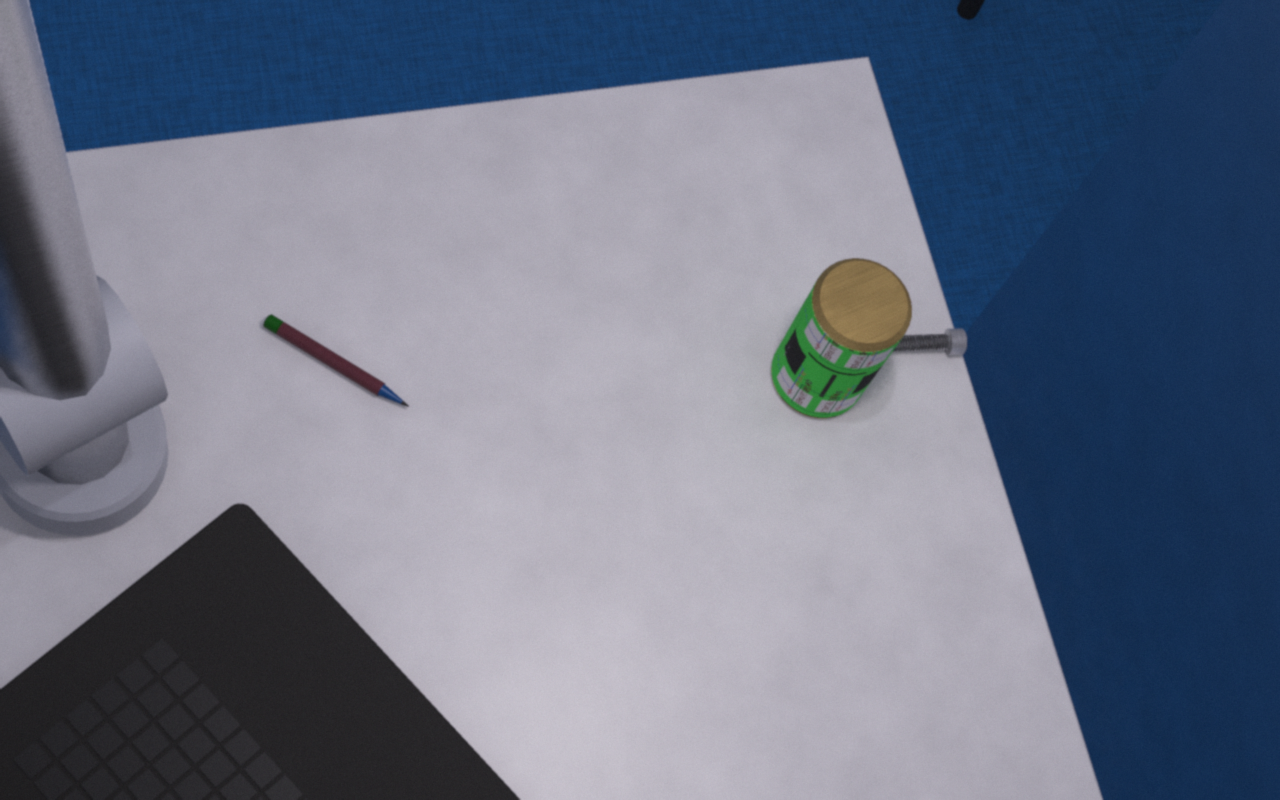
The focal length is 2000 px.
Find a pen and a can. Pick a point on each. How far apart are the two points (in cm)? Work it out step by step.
Pen: at (330, 358), depth ≈ 131.8 cm
Can: at (841, 337), depth ≈ 126.3 cm
Gap across the image ≈ 33.1 cm
Depth gap = 131.8 − 126.3 = 5.5 cm
Total distance = √(gap across the image² + depth gap²) = √(33.1² + 5.5²) = 33.6 cm
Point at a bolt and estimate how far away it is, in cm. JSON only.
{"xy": [935, 342], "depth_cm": 139.7}
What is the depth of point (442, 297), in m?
1.36
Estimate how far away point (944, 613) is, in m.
1.33
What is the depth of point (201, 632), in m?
1.23
